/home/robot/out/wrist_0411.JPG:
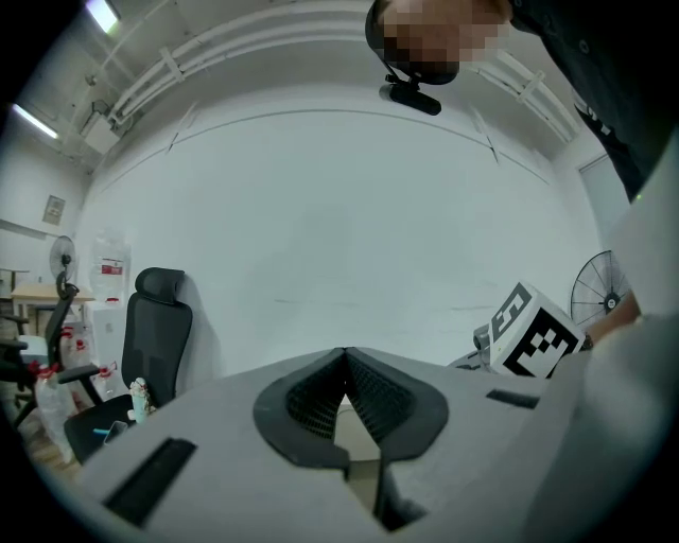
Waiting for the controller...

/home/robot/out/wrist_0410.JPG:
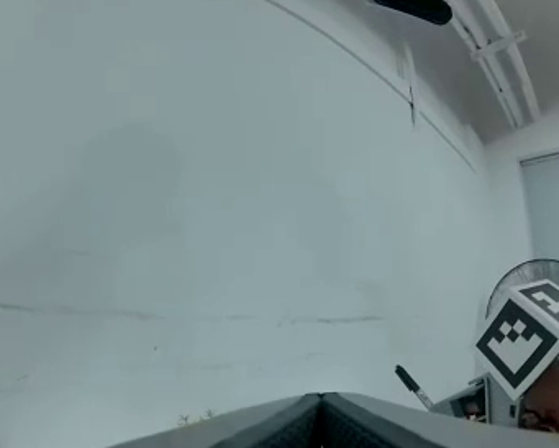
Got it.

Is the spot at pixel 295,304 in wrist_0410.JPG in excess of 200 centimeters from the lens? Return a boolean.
False
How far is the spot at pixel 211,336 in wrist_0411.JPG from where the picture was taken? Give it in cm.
61.9
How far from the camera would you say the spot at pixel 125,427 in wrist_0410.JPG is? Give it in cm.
37.5
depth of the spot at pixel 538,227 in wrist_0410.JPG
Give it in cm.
146.8
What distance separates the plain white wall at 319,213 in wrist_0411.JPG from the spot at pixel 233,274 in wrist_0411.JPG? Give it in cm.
48.0
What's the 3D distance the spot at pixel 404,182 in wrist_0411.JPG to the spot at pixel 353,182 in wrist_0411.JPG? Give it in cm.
25.3
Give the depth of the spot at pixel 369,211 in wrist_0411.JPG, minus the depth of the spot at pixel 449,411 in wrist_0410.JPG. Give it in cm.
51.2
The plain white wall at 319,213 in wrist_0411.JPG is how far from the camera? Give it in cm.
67.9
